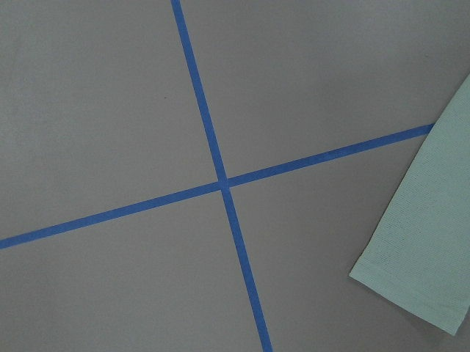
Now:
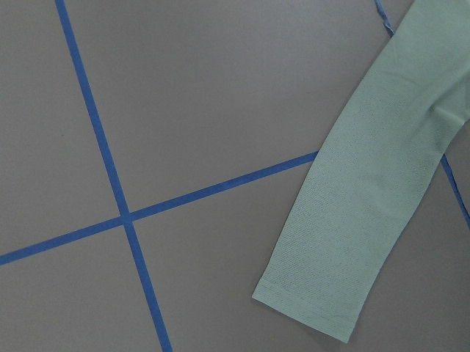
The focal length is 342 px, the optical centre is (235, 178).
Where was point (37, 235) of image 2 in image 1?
[140, 193]
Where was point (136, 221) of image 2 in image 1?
[234, 188]
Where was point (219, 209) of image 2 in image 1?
[319, 181]
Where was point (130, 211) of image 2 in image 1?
[228, 177]
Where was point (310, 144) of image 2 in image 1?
[426, 115]
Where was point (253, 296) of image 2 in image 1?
[351, 274]
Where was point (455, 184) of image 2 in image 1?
out of view
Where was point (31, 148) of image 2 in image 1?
[136, 109]
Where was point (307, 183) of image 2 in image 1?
[419, 159]
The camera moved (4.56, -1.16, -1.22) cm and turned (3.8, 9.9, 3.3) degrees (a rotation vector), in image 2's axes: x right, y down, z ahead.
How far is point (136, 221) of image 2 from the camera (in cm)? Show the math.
In image 1: (234, 188)
Lens distortion: small
Corrected for the turn = (234, 188) rotated by (-3.8, -9.9, -3.3) degrees = (175, 213)
Parallax in x = 175 - 136 = 39 px
Pixels from centre = 175 - 235 = -60 px
Depth = (focal length · move right - pixels from centre · move ahead) / parallax = (342 · 4.56 - (-60) · (-1.22)) / 39 = (1559.52 - 73.2) / 39 = 1486.32 / 39 = 38.1 cm
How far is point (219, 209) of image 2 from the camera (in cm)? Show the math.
In image 1: (319, 181)
Lens distortion: small
Corrected for the turn = (319, 181) rotated by (-3.8, -9.9, -3.3) degrees = (259, 200)
Parallax in x = 259 - 219 = 40 px
Pixels from centre = 259 - 235 = 24 px
Depth = (focal length · move right - pixels from centre · move ahead) / parallax = (342 · 4.56 - 24 · (-1.22)) / 40 = (1559.52 - (-29.28)) / 40 = 1588.8 / 40 = 39.7 cm
